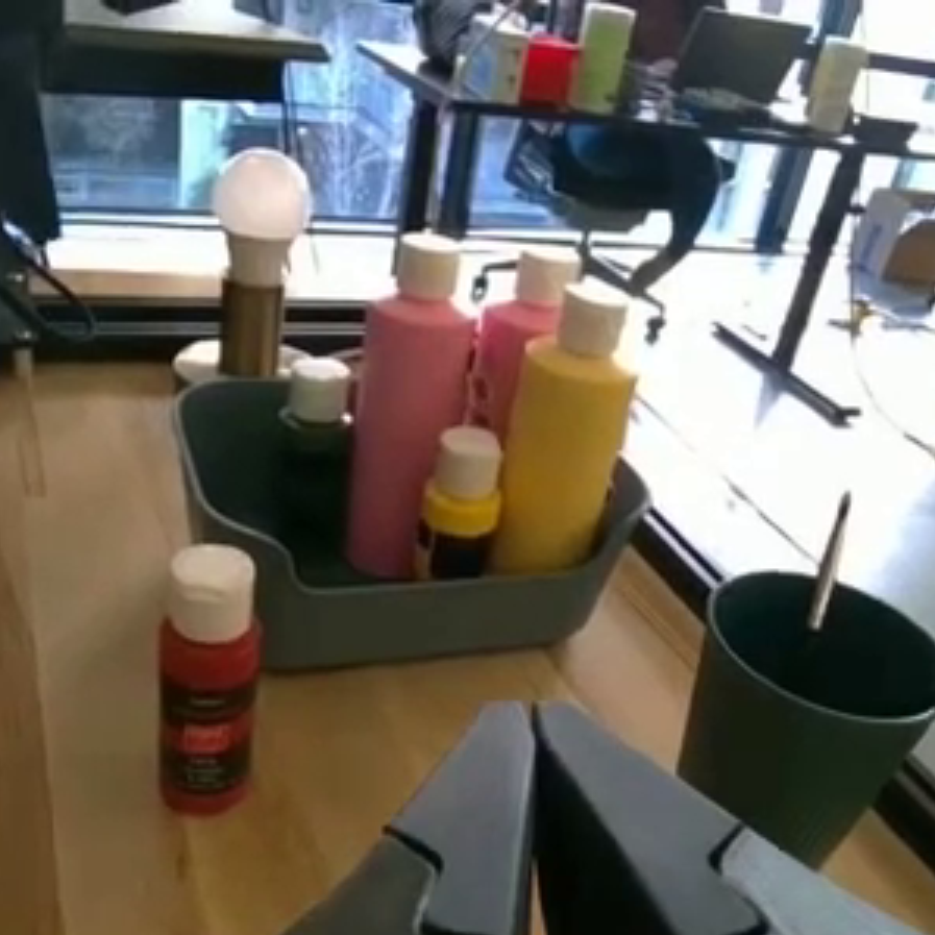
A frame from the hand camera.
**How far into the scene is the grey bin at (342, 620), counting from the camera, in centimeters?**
About 42.5 centimeters.

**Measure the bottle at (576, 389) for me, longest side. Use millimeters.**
I'd put the bottle at (576, 389) at 127 millimeters.

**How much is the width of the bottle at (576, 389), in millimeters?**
Probably around 48 millimeters.

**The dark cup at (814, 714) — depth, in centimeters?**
That's 30.8 centimeters.

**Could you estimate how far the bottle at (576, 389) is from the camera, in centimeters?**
It's about 41.6 centimeters away.

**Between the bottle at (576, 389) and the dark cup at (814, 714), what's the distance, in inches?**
I get 6.7 inches.

